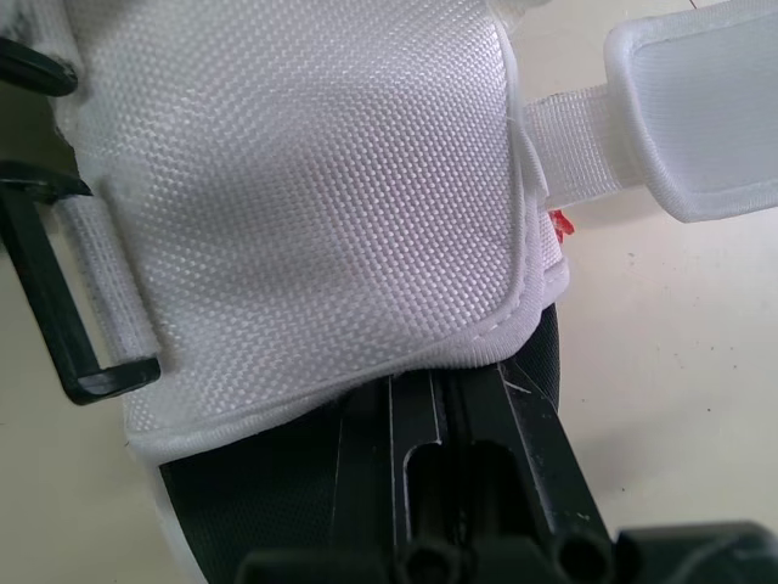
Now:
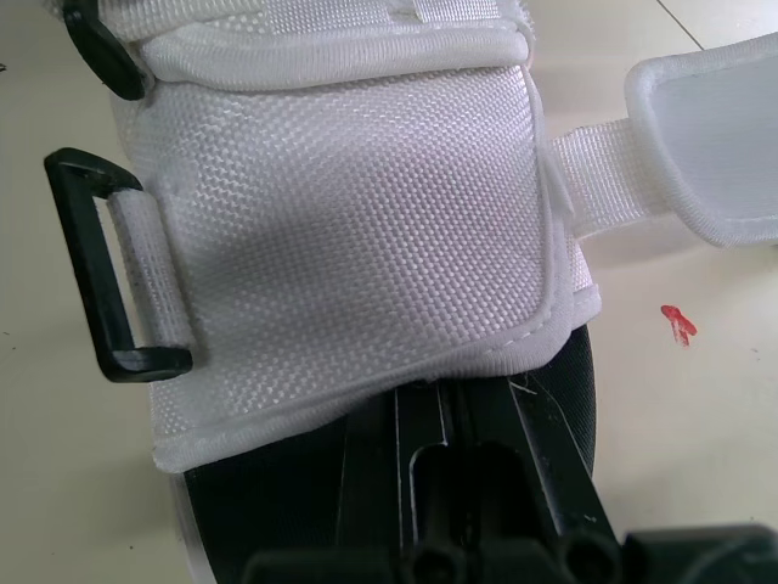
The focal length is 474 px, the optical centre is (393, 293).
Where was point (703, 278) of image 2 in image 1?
hidden
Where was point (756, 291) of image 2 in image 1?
[650, 201]
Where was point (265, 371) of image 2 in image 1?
moved
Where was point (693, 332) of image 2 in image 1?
[572, 232]
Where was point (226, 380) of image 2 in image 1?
moved
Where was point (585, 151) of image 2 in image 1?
moved
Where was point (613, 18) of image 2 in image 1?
out of view
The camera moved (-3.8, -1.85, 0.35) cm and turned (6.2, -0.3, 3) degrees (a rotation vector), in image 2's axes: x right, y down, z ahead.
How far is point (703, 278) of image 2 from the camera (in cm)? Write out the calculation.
In image 1: hidden, so can't triangulate
Depth ≈ 16.1 cm
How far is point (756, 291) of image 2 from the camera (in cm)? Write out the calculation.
In image 1: (650, 201)
Lens distortion: small
Without the rotation = (650, 201) rotated by (-6.2, 0.3, -3) degrees = (645, 240)
Shift in x = 645 − 756 = -111 px
Pixels from centre = 645 − 393 = 252 px
Depth = (focal length × move right − pixels from centre × move ahead) / shift = (474 × (-3.8) − 252 × 0.35) / (-111) = (-1801.2 − 88.2) / (-111) = -1889.4 / (-111) = 17.0 cm
